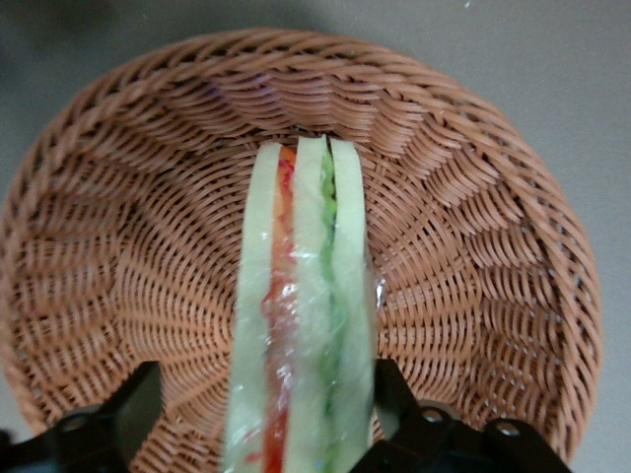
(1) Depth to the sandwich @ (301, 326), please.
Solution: Roughly 15 centimetres from the viewpoint.
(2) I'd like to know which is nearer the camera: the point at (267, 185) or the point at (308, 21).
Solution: The point at (267, 185) is closer.
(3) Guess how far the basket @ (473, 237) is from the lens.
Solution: I'd say 20 centimetres.
